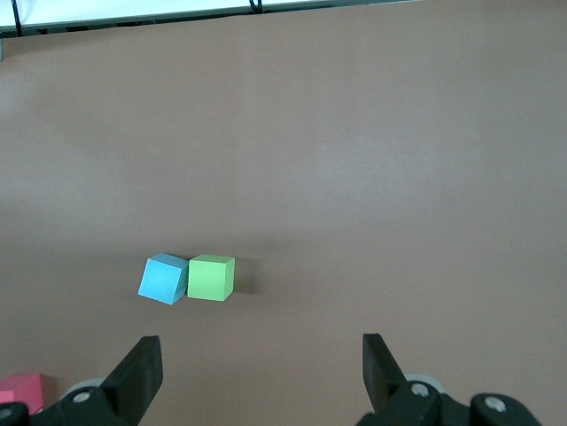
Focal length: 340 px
Distance from the fingertips to the blue cube near (162, 279): 422 mm.
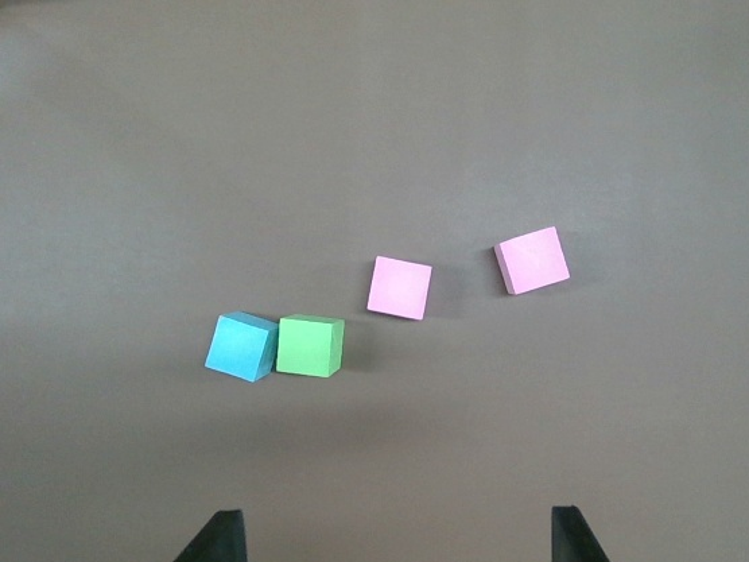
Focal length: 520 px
Distance from the fingertips to the green foam cube near (309, 345): 429 mm.
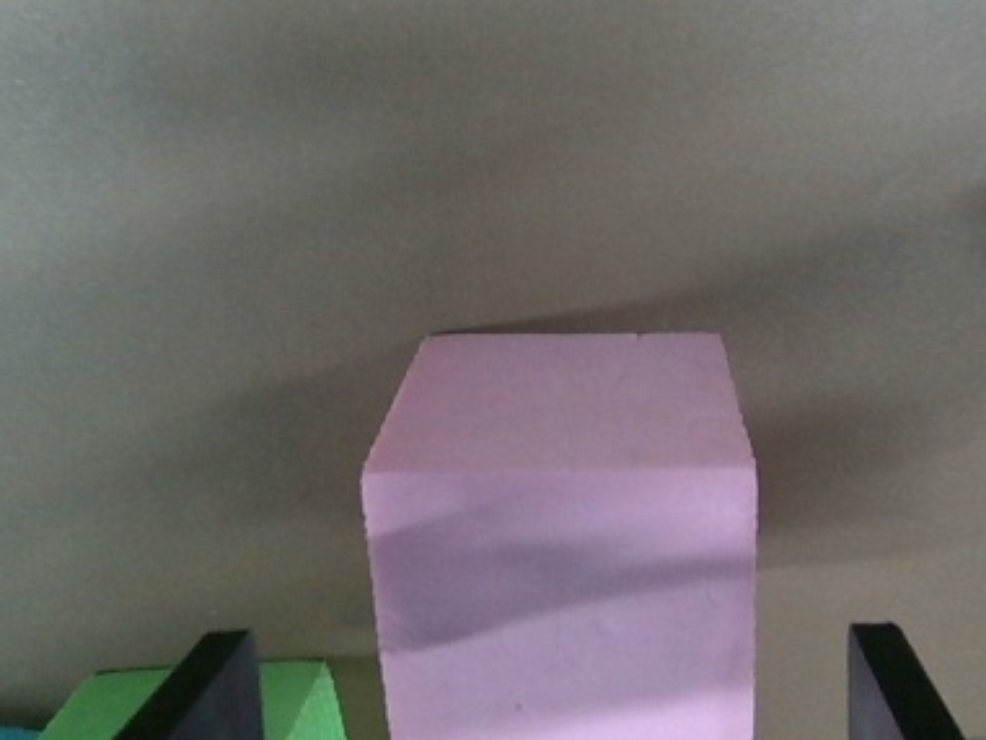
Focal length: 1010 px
Distance from the fingertips to the pink block near (562, 544): 18 mm.
